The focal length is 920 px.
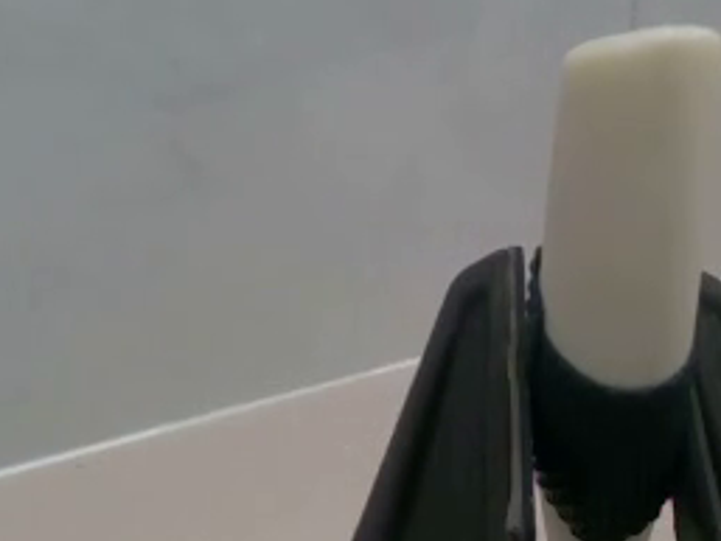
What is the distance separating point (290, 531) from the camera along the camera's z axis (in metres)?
0.521

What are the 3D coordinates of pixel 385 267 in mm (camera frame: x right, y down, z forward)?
(19, -1, 616)

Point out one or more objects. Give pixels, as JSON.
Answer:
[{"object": "white handle", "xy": [632, 183]}]

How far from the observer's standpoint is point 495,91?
0.572 m

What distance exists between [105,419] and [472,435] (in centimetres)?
55.2

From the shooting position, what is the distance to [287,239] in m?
0.583

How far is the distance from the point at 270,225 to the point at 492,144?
14.9 centimetres

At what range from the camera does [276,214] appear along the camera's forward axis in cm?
57.2

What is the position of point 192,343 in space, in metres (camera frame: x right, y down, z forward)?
(-0.102, 0.047, 0.598)

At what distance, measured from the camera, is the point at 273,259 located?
23.11 inches

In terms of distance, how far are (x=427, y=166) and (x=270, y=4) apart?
0.459 ft

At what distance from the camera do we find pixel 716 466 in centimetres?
7.4

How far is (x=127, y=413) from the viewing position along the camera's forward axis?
0.600m

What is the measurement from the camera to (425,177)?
1.936 feet

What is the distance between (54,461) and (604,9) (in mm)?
436
